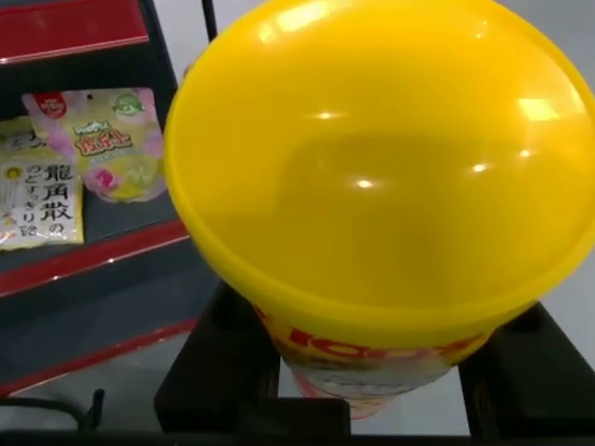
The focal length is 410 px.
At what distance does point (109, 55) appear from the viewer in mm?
728

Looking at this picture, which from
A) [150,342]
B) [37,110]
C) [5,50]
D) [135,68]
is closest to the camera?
[5,50]

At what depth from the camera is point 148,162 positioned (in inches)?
26.64

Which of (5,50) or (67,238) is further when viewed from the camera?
(67,238)

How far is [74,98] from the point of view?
1.958 ft

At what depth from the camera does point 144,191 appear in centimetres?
72.1

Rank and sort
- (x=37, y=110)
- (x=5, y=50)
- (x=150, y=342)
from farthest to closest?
(x=150, y=342) > (x=37, y=110) > (x=5, y=50)

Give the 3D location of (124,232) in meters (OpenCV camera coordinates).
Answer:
(-0.292, 0.017, 0.715)

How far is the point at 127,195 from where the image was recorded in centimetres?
71.5

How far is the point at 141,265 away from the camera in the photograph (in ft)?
3.540

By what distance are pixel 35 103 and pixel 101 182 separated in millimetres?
144

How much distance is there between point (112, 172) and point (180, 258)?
1.485 ft

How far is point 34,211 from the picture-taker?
2.272 feet

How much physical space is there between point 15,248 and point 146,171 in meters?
0.233

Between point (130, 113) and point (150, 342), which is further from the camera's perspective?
point (150, 342)

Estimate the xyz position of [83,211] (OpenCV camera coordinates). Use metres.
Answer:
(-0.362, -0.019, 0.721)

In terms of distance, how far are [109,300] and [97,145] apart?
54.3cm

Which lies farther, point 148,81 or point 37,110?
point 148,81

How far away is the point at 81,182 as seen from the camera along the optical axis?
0.735m

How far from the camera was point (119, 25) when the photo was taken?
37.6 centimetres

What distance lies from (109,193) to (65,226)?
0.084m

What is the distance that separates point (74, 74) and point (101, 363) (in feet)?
2.312

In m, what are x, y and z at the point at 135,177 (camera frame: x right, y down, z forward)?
(-0.265, -0.074, 0.691)
